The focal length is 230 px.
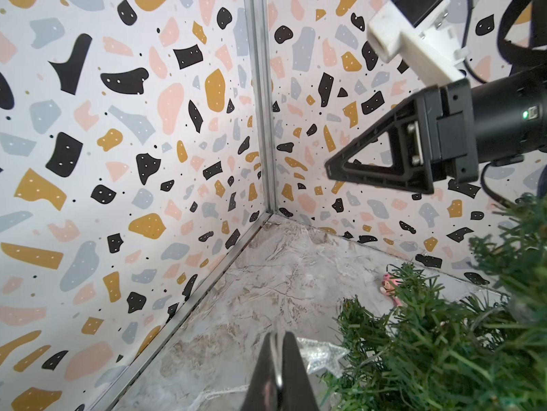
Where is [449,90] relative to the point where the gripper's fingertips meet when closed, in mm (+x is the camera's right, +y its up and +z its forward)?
(111, 124, 55)

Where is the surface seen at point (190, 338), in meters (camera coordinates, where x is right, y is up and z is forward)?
(-0.152, -0.231, 0.424)

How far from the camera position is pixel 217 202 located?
1.715ft

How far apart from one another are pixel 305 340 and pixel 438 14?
0.230 meters

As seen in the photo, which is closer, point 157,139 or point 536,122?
point 536,122

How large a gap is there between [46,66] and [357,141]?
0.313 m

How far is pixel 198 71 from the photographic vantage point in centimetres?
39.7

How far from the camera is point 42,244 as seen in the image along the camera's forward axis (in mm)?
276

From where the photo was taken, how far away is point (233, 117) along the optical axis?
499 millimetres

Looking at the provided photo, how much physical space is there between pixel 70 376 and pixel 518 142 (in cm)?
57.1

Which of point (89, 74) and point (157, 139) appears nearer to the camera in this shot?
point (89, 74)

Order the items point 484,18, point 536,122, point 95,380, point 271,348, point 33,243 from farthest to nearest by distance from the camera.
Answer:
point 95,380, point 484,18, point 33,243, point 536,122, point 271,348

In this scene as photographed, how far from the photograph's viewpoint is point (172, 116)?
376 mm

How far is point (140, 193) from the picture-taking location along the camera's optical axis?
1.190ft

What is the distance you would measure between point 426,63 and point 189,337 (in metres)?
0.498

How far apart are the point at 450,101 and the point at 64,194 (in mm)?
390

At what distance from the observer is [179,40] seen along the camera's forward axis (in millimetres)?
357

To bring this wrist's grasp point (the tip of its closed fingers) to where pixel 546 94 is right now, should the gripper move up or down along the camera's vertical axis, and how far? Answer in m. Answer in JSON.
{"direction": "up", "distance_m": 0.122}

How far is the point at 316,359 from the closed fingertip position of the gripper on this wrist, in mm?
44

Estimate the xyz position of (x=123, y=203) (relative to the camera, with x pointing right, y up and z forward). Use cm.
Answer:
(-21.7, 0.1, 34.4)

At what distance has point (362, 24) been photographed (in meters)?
0.401

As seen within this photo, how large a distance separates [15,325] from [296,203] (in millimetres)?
569

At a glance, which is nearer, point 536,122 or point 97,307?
point 536,122

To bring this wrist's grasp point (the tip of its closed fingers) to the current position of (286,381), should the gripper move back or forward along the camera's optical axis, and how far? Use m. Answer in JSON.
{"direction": "back", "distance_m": 0.029}

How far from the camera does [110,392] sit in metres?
0.381

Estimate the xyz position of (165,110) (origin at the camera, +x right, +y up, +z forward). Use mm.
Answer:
(-164, 136, 365)

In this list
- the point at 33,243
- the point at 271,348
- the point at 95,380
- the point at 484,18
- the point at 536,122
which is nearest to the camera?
the point at 271,348
